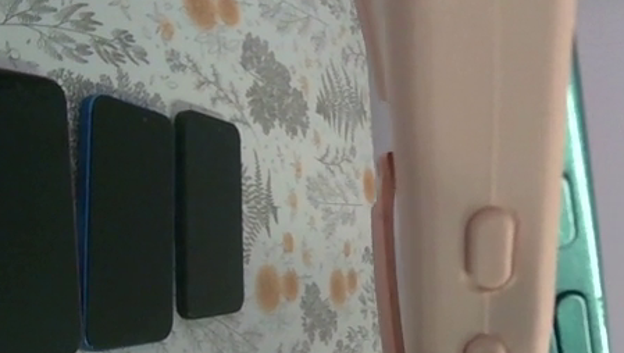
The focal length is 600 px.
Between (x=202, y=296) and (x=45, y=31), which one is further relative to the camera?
(x=202, y=296)

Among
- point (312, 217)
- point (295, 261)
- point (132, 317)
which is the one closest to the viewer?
point (132, 317)

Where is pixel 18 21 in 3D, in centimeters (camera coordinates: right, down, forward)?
(-14.9, -8.0, 34.5)

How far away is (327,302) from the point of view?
634 millimetres

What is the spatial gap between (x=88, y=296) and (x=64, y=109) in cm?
10.2

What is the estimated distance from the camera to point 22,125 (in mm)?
326

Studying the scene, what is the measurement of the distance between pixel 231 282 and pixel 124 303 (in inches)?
4.37

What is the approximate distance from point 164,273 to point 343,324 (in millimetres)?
302

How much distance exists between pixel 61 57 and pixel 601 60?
652 mm

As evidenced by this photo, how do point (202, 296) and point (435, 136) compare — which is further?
point (202, 296)

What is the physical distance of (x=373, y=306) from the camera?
0.745 metres

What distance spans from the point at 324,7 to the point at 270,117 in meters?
0.210

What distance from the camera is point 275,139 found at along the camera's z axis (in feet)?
1.896

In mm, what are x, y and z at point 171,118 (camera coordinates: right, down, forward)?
(-95, -40, 445)

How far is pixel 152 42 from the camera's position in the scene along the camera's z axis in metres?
0.437

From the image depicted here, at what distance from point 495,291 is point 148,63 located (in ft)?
1.343

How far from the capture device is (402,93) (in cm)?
4.7

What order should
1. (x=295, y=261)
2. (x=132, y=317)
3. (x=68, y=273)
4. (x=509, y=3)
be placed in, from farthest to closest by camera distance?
1. (x=295, y=261)
2. (x=132, y=317)
3. (x=68, y=273)
4. (x=509, y=3)

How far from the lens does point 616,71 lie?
0.740m

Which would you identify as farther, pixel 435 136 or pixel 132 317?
pixel 132 317

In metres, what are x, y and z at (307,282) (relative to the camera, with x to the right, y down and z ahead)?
(-0.002, 0.105, 0.601)

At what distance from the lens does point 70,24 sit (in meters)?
0.375

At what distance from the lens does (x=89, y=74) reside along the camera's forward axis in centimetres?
38.3
